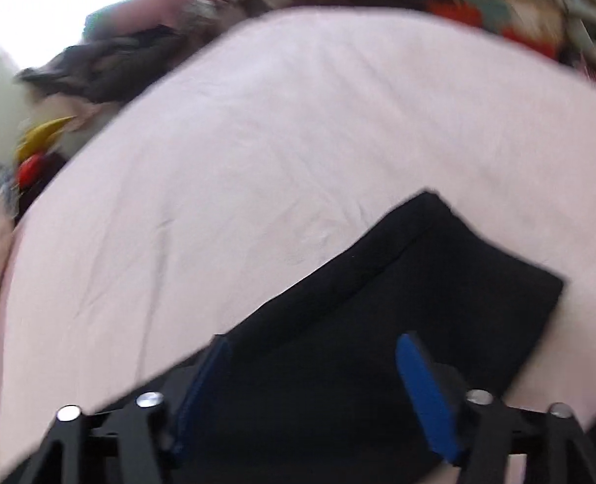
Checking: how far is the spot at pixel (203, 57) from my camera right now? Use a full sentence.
The camera sees the spot at pixel (203, 57) at a depth of 67.4 cm.
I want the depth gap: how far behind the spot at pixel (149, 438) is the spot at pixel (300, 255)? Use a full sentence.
The spot at pixel (300, 255) is more remote from the camera than the spot at pixel (149, 438) by 16.3 cm.
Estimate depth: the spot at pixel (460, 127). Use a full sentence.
The estimated depth of the spot at pixel (460, 127) from the camera is 22.9 cm.
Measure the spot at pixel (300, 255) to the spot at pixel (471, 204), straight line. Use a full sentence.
The direct distance between the spot at pixel (300, 255) and the spot at pixel (471, 204) works out to 12.9 cm.
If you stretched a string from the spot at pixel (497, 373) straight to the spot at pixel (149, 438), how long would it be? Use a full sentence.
Going straight from the spot at pixel (497, 373) to the spot at pixel (149, 438) covers 15.4 cm.
